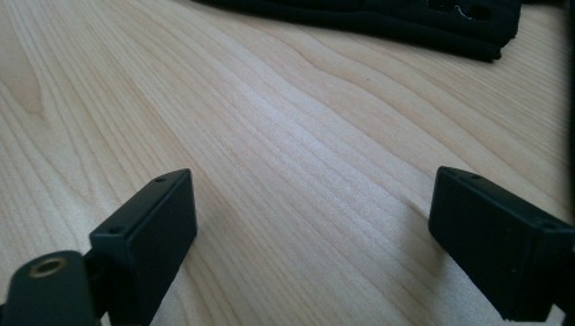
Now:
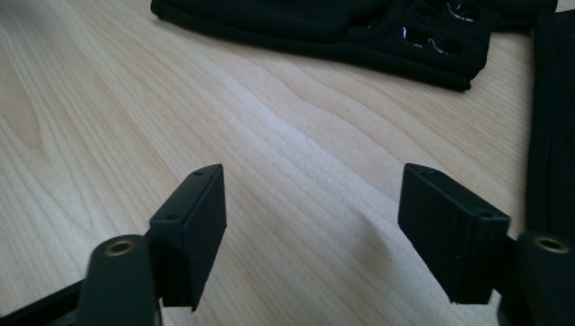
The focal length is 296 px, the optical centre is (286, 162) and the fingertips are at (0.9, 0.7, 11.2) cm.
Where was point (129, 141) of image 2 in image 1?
[134, 109]
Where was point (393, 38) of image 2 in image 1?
[415, 5]
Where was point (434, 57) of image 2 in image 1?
[461, 24]
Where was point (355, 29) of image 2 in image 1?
out of view
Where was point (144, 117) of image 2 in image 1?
[150, 85]
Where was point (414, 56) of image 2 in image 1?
[438, 24]
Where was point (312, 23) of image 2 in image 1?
out of view
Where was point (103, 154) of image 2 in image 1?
[106, 121]
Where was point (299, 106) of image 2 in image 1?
[314, 75]
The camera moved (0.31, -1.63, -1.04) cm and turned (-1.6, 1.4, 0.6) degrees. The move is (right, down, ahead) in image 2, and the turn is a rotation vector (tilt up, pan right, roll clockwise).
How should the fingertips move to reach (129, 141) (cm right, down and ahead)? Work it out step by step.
Same point in image 1: (134, 109)
Lens distortion: small
Corrected for the turn = (134, 109) rotated by (1.6, -1.4, -0.6) degrees = (123, 101)
Parallax in y = 101 − 141 = -40 px
Pixels from centre = 101 − 162 = -61 px
Depth = (focal length × move down − pixels from centre × move ahead) ÷ parallax = (296 × (-1.63) − (-61) × (-1.04)) ÷ (-40) = (-482.48 − 63.44) ÷ (-40) = -545.92 ÷ (-40) = 13.6 cm
Right of the camera = (x − centre x) × depth ÷ focal length = (129 − 286) × 13.6 ÷ 296 = -7.2 cm
Down from the camera = (y − centre y) × depth ÷ focal length = (141 − 162) × 13.6 ÷ 296 = -1.0 cm
From the fingertips = (right, down, depth) − fingertips = (-7.2, -1.0, 13.6) − (0.9, 0.7, 11.2) = (-8.1, -1.7, 2.4) cm
Would closing now pinch that exact spot? no
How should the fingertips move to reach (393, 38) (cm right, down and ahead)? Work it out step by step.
Same point in image 1: (415, 5)
Lens distortion: small
Corrected for the turn = (415, 5) rotated by (1.6, -1.4, -0.6) degrees = (407, -5)
Parallax in y = -5 − 38 = -43 px
Pixels from centre = -5 − 162 = -167 px
Depth = (focal length × move down − pixels from centre × move ahead) ÷ parallax = (296 × (-1.63) − (-167) × (-1.04)) ÷ (-43) = (-482.48 − 173.68) ÷ (-43) = -656.16 ÷ (-43) = 15.3 cm
Right of the camera = (x − centre x) × depth ÷ focal length = (393 − 286) × 15.3 ÷ 296 = 5.5 cm
Down from the camera = (y − centre y) × depth ÷ focal length = (38 − 162) × 15.3 ÷ 296 = -6.4 cm
From the fingertips = (right, down, depth) − fingertips = (5.5, -6.4, 15.3) − (0.9, 0.7, 11.2) = (4.6, -7.1, 4.1) cm
Would closing now pinch that exact spot? no
